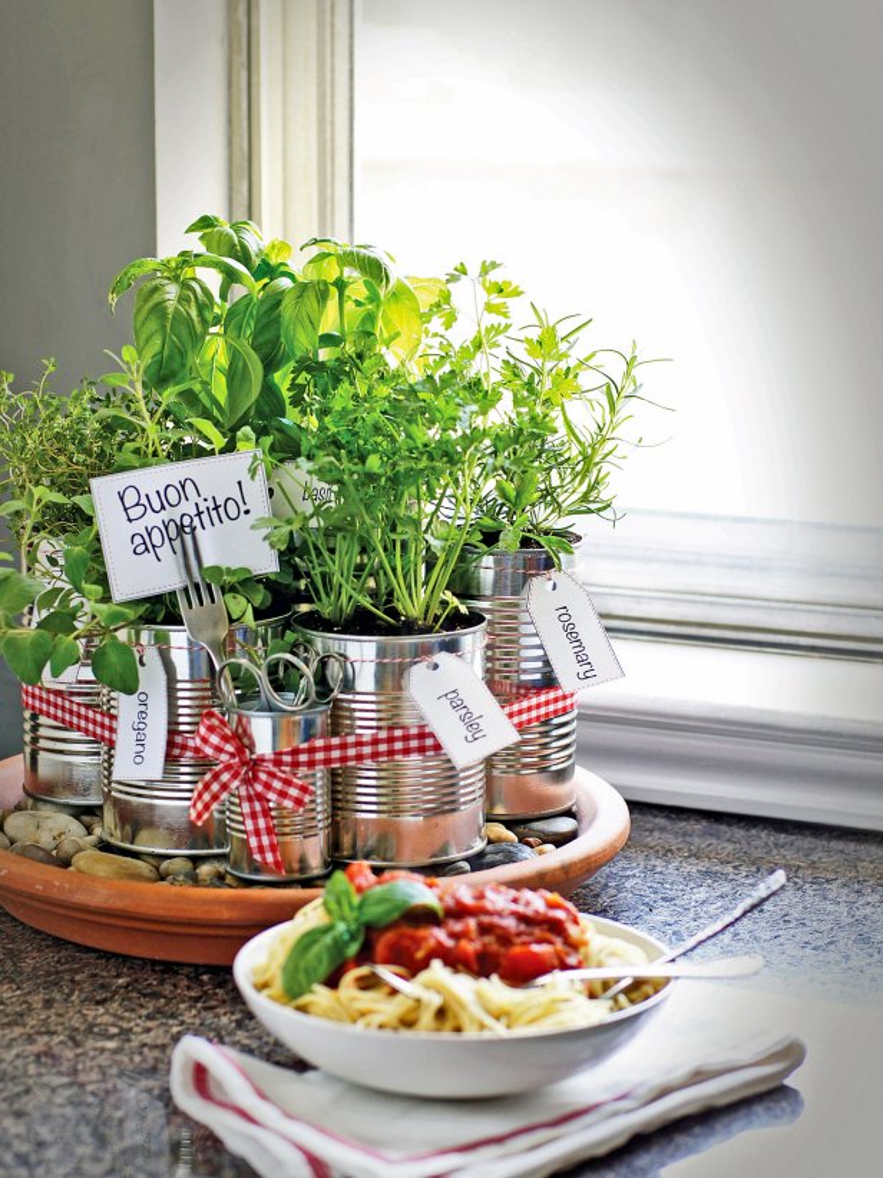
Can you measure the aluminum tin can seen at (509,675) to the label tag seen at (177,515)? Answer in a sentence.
It comes to 7.9 inches.
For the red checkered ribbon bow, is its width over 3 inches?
No
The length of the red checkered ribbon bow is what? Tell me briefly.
around 3.3 inches
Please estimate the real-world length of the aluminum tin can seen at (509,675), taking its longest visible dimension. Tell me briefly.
5.6 inches, roughly.
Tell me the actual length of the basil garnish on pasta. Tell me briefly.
Approximately 2.8 inches.
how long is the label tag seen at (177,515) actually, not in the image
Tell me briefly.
close to 3.4 inches
